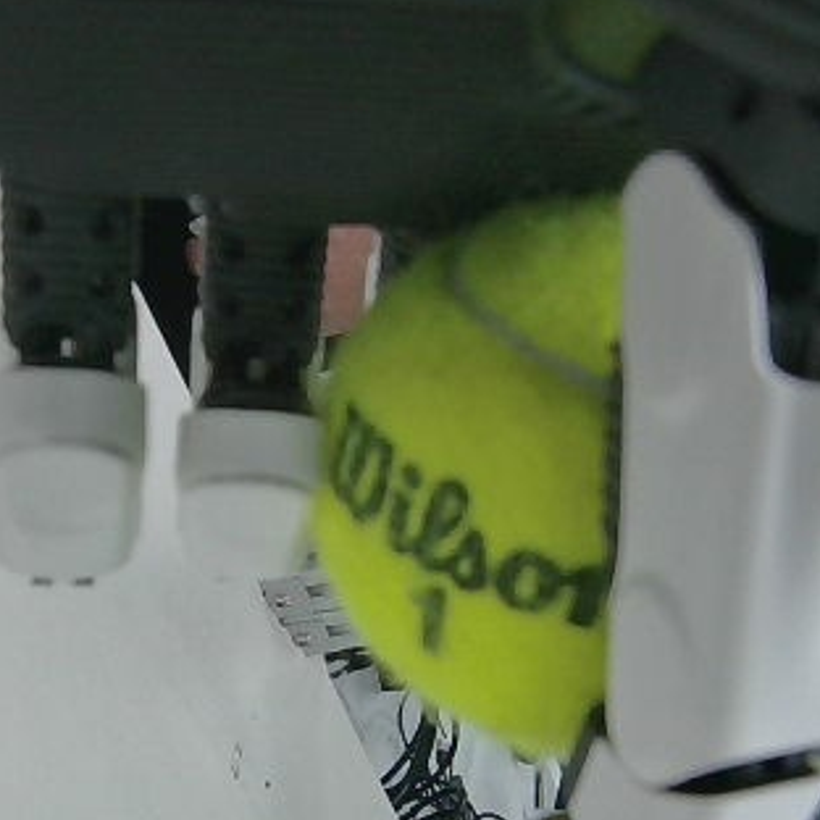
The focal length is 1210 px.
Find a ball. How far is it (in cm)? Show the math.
Pixel: (500, 532)
Opposite edges: (455, 718), (476, 224)
Apparent size = sqrt((476 - 455)^2 + (718 - 224)^2) = 494 px
Physical size: about 4.1 cm
Depth = focal length * physical size / apparent size = 1210 * 4.1 / 494 = 10.0 cm
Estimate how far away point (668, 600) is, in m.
0.077
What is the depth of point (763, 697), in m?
0.075
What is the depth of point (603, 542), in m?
0.090
